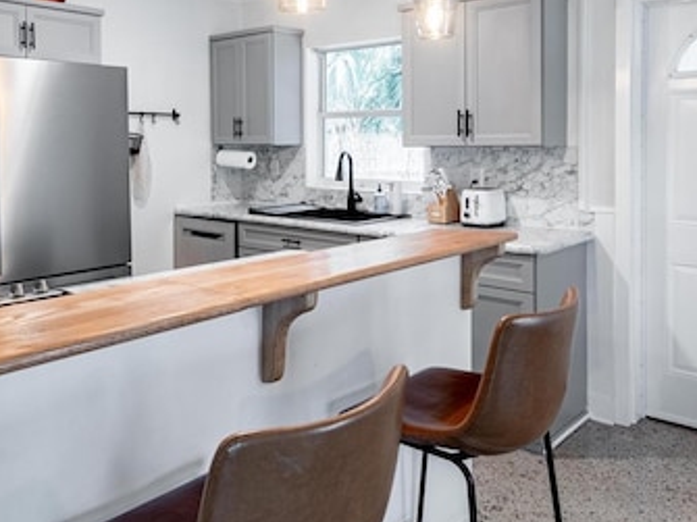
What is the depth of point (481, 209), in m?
3.743
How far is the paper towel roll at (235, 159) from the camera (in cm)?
490.6
